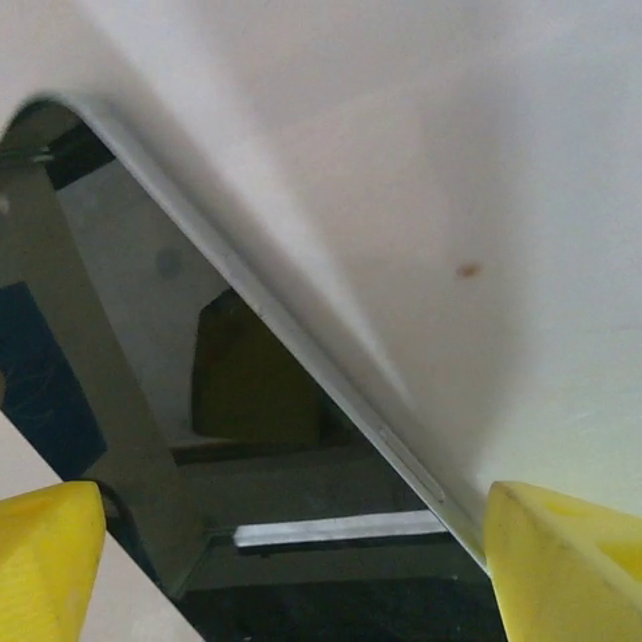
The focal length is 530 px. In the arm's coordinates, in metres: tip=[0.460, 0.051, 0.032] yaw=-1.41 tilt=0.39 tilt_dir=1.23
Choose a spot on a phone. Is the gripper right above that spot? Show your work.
Phone: at (130, 376)
Where the gripper would land: (312, 476)
Gap right in the image: about -0.039 m
Gap up in the image: about 0.017 m
Image right, in the arm's axes = (cos(yaw), sin(yaw)) = (cos(-1.41), sin(-1.41)) = (0.160, -0.987)
Image up, in the arm's axes = (-sin(yaw), cos(yaw)) = (0.987, 0.160)
Move = gap right * image right + gap up * image up = -0.039 * (0.160, -0.987) + 0.017 * (0.987, 0.160) = (0.011, 0.041) m
Target = tip + move = (0.460, 0.051) + (0.011, 0.041) = (0.471, 0.092) m
Length of the move = sqrt(0.011^2 + 0.041^2) = 0.042 m
Lined up (within 0.02 m)? 0.042 >= 0.02, so no
